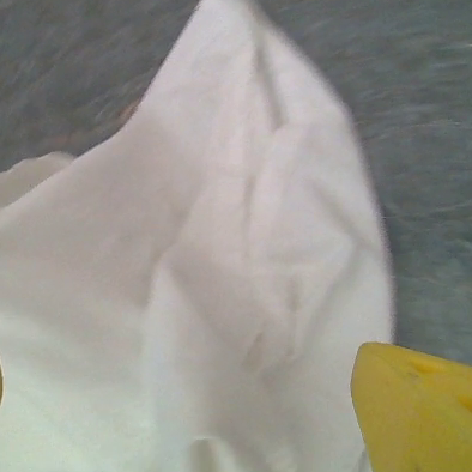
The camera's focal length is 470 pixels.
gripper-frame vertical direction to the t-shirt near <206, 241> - Down.
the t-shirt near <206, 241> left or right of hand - Right.
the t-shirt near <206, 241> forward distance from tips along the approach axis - 0.217 metres.
